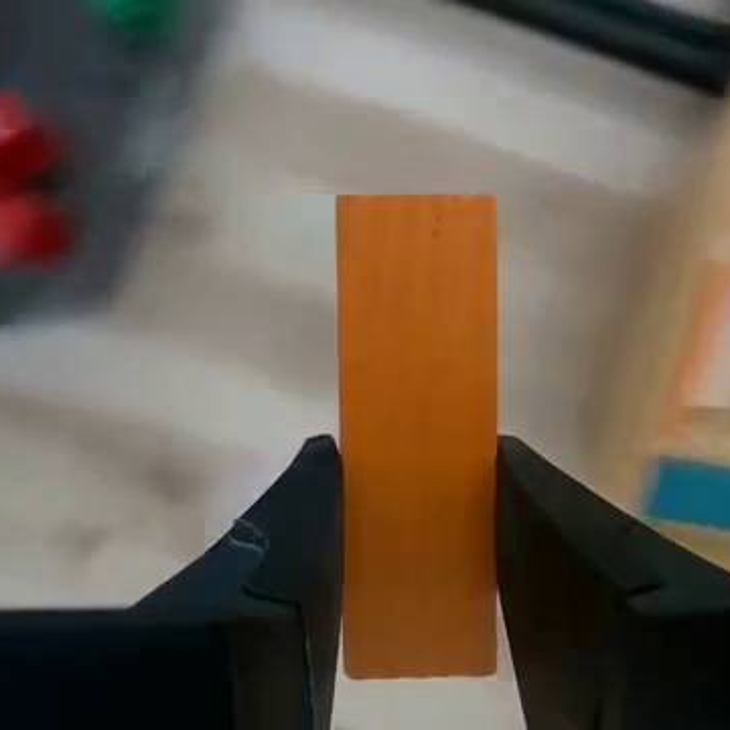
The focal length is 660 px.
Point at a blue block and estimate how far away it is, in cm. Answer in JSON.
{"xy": [706, 495], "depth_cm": 27.7}
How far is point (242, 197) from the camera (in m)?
0.29
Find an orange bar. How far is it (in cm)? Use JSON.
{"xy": [418, 240], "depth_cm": 9.5}
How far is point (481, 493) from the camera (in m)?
0.10
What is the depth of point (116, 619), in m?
0.04
